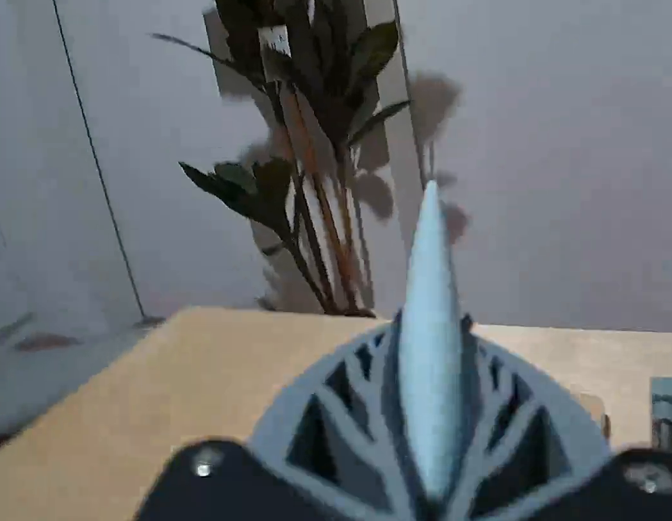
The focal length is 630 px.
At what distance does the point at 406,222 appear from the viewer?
1731 mm

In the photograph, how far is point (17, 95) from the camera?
2.16m

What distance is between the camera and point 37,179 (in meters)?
2.29

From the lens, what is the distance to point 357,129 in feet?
5.23

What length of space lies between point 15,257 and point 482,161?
1898mm

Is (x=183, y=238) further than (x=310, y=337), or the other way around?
(x=183, y=238)

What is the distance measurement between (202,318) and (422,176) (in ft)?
3.88

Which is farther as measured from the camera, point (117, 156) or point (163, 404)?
point (117, 156)

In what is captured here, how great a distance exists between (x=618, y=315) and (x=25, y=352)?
207.2 centimetres

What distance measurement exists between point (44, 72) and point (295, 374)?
197.6cm

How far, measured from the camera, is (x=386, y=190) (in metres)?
1.67

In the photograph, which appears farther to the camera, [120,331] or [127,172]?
[120,331]

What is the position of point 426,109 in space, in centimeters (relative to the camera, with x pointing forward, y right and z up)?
(172.1, 24.7, 41.6)

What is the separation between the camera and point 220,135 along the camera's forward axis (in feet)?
6.71

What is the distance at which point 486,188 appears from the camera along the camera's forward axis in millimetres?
1742

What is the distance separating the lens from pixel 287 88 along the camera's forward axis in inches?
59.69

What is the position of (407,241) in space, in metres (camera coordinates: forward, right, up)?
(1.730, 0.190, 0.042)
